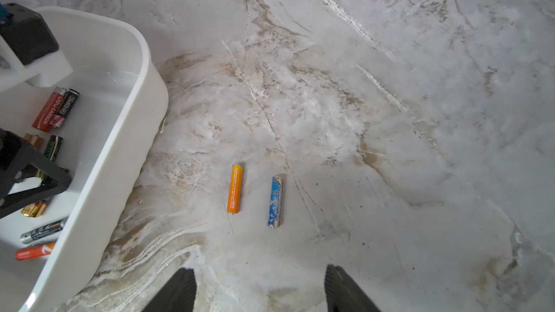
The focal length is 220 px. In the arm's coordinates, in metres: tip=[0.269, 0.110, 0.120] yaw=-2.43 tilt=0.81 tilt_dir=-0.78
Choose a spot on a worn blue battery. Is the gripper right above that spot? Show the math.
Worn blue battery: pixel (277, 182)
Going straight down, the gripper lands at: (271, 257)
Gap right in the picture: about 0.006 m
Gap up in the picture: about 0.061 m
Picture right, in the arm's axes = (cos(yaw), sin(yaw)) = (cos(-2.43), sin(-2.43)) = (-0.757, -0.653)
Picture up, in the arm's axes = (-sin(yaw), cos(yaw)) = (0.653, -0.757)
Move = gap right * picture right + gap up * picture up = 0.006 * (-0.757, -0.653) + 0.061 * (0.653, -0.757) = (0.035, -0.050) m
Goal = tip + move = (0.269, 0.110) + (0.035, -0.050) = (0.304, 0.060) m
Distance to move = sqrt(0.035^2 + (-0.050)^2) = 0.061 m
Lined up (within 0.02 m)? 0.061 >= 0.02, so no
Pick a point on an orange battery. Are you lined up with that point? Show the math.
Orange battery: pixel (236, 176)
Going straight down, the gripper lands at: (271, 257)
Gap right in the picture: about -0.033 m
Gap up in the picture: about 0.066 m
Picture right, in the arm's axes = (cos(yaw), sin(yaw)) = (cos(-2.43), sin(-2.43)) = (-0.757, -0.653)
Picture up, in the arm's axes = (-sin(yaw), cos(yaw)) = (0.653, -0.757)
Move = gap right * picture right + gap up * picture up = -0.033 * (-0.757, -0.653) + 0.066 * (0.653, -0.757) = (0.068, -0.028) m
Goal = tip + move = (0.269, 0.110) + (0.068, -0.028) = (0.337, 0.082) m
Distance to move = sqrt(0.068^2 + (-0.028)^2) = 0.074 m
Lined up (within 0.02 m)? 0.074 >= 0.02, so no
